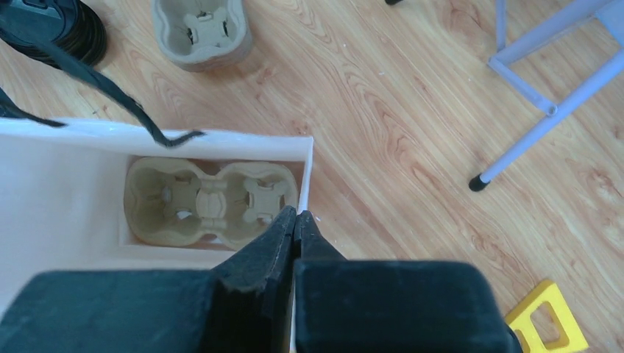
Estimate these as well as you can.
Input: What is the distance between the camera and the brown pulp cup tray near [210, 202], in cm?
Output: 37.2
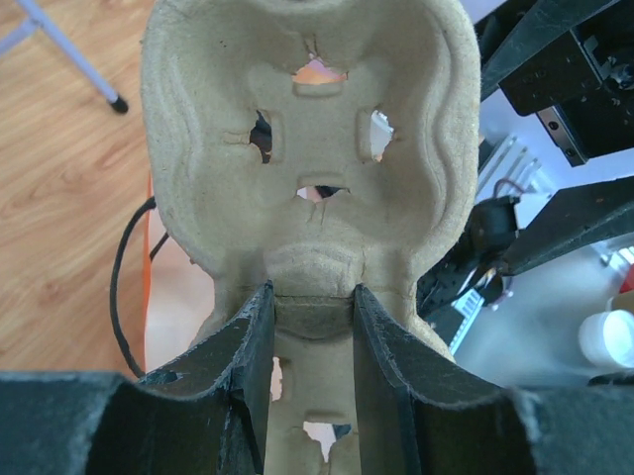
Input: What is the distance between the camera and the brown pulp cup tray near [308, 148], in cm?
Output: 16.0
